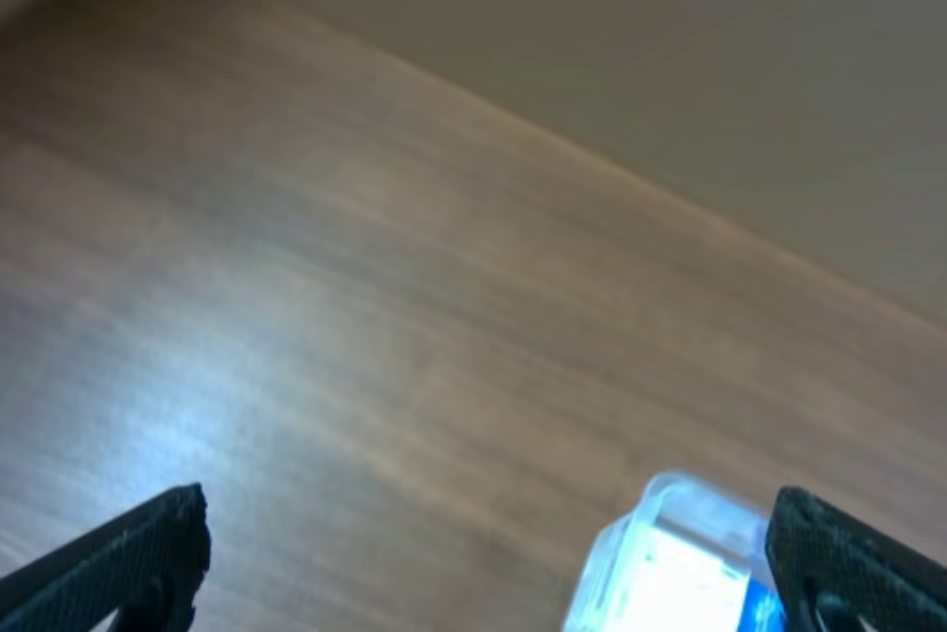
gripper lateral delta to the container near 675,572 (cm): 11.0 to the right
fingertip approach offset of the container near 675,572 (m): 0.173
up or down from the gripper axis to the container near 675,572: down
